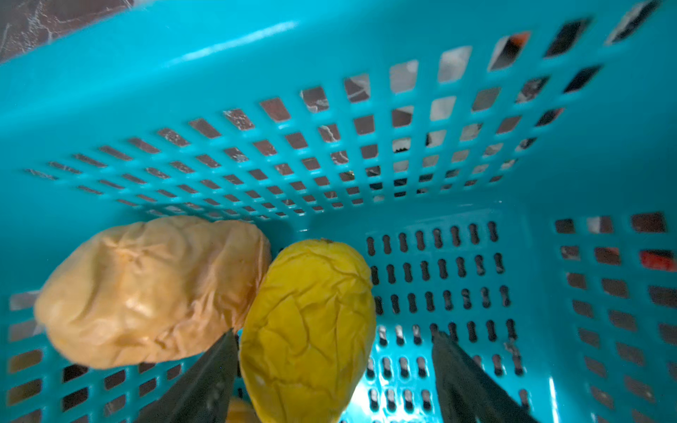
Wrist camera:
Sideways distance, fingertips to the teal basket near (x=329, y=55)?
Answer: 0.1 cm to the left.
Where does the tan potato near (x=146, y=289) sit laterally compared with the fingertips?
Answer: 6.7 cm to the left.
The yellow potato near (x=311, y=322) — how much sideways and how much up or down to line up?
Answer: 0.9 cm to the left and 1.0 cm up.
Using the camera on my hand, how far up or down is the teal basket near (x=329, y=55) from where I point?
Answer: 9.2 cm up.
